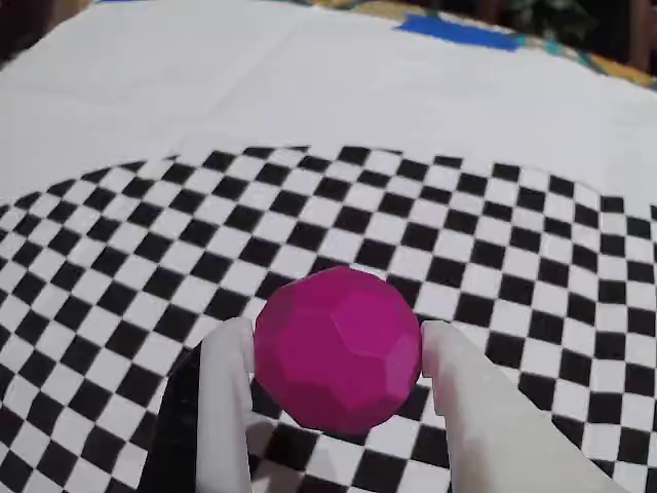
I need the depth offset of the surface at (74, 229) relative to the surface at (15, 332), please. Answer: Depth difference is 0.056 m.
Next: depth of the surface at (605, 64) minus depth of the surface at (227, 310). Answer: The surface at (605, 64) is farther by 0.226 m.
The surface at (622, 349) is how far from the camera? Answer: Maybe 0.272 m.
